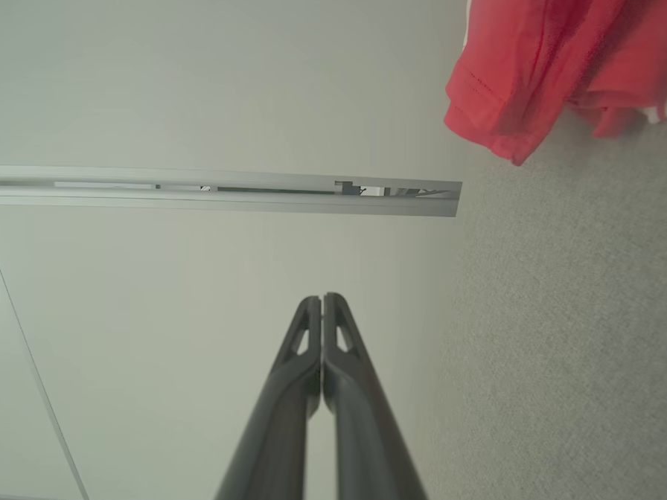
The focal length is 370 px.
> Of the two, the point at (520, 146) and the point at (389, 149), which one is farther back?
The point at (389, 149) is the more distant one.
> depth of the point at (98, 483)
Use inches.
That's 38.8 inches.
> Does the point at (210, 37) or the point at (55, 338) sit farther from the camera?
That would be the point at (55, 338).
> Report the depth value at the point at (501, 132). Use inches.
Close to 8.0 inches.
> Between the point at (389, 149) and the point at (210, 37), what's the distance? Use inches.
Close to 14.0 inches.
> I want to know how far the point at (129, 427) is from the camera. Use inches.
Its depth is about 35.6 inches.
> In the actual world, the point at (98, 483) is how far from the point at (501, 132)? Use inches.
Around 52.4 inches, point to point.
